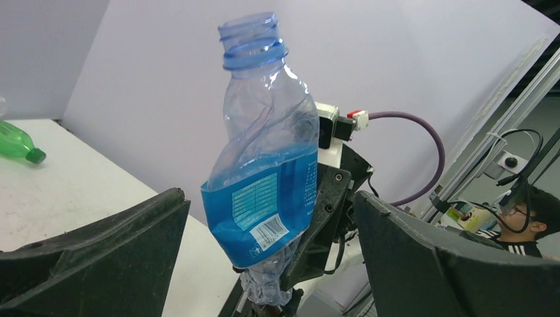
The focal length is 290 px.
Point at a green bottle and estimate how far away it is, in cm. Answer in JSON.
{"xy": [18, 148], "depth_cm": 59.5}
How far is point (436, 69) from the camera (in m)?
0.747
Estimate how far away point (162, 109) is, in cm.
81.7
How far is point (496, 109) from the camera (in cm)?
76.1
